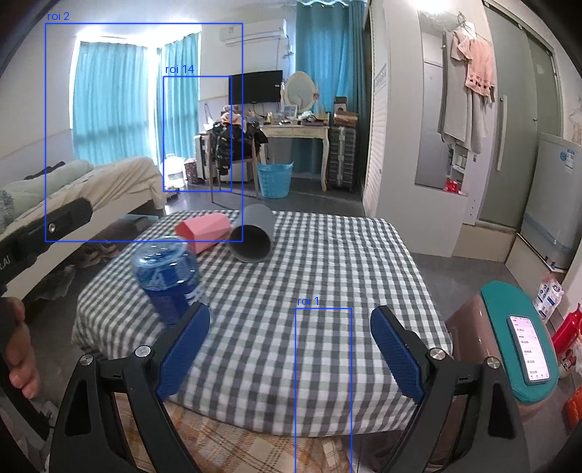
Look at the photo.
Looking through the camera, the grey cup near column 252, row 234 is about 417 mm away.
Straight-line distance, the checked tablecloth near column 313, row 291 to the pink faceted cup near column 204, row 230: 207 mm.
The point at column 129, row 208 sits 1300 mm from the camera.
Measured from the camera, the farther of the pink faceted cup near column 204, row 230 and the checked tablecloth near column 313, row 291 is the pink faceted cup.
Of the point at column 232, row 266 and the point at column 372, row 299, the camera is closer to the point at column 372, row 299.
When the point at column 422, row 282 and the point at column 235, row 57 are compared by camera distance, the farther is the point at column 235, row 57.
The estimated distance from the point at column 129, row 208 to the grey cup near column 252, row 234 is 1430 mm.
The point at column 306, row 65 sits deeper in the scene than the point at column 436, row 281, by 985 mm.
